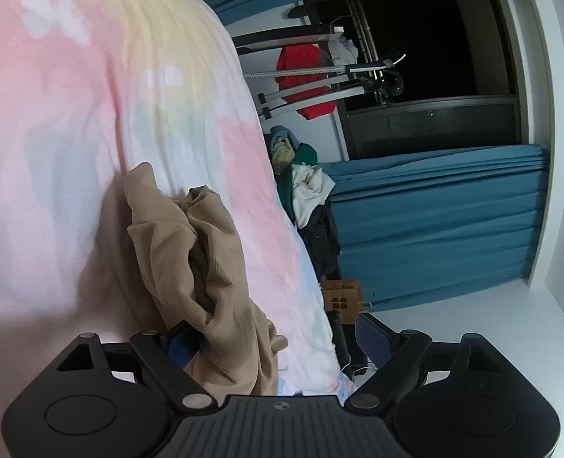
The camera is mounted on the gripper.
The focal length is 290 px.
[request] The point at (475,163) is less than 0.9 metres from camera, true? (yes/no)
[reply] No
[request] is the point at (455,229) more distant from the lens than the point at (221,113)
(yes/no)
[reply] Yes
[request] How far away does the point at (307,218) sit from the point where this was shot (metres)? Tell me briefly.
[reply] Around 1.38 metres.
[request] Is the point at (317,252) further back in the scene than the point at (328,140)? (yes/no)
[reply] No
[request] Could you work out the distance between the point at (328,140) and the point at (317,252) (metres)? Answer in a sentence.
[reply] It comes to 0.73 metres.
